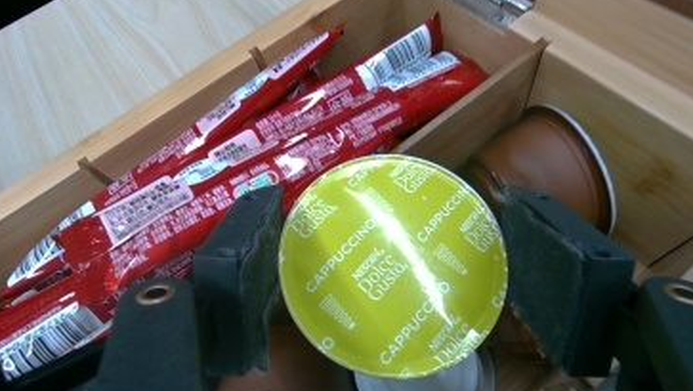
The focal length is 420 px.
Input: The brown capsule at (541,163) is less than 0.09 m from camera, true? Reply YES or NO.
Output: NO
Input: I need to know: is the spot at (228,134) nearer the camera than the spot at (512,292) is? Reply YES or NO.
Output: NO
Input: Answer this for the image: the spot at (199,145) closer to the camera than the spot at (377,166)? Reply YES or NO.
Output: NO
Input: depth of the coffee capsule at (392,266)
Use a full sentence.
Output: In this image, the depth of the coffee capsule at (392,266) is roughly 0.083 m.
